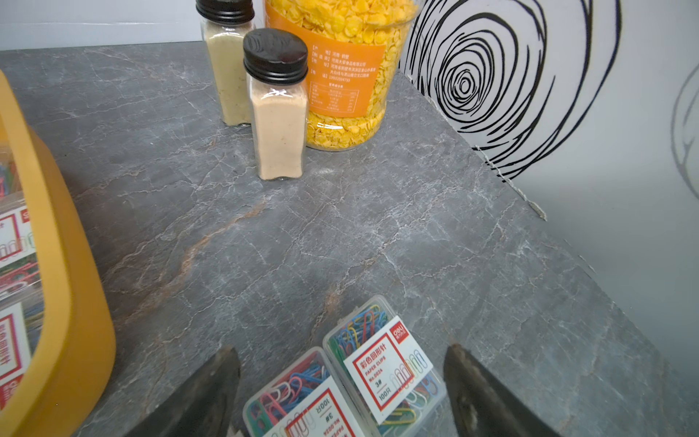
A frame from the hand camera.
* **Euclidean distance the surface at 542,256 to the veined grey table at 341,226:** 0.21 meters.
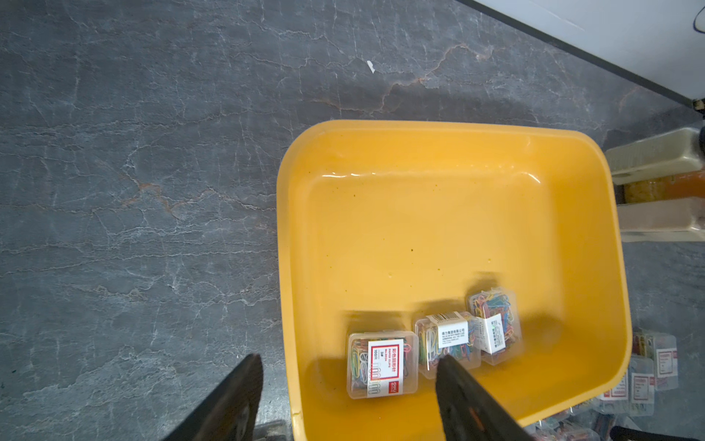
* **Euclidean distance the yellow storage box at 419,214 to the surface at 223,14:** 0.27 meters.
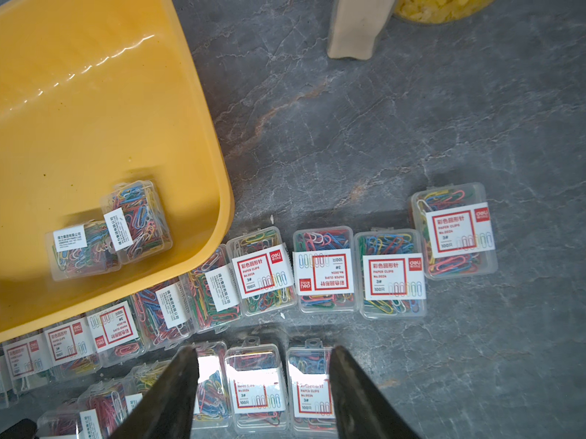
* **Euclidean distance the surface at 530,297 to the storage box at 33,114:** 0.53 meters.
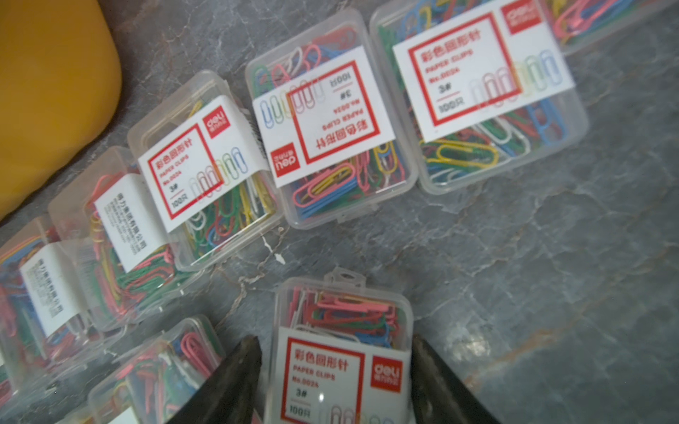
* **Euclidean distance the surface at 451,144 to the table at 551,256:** 0.06 meters.
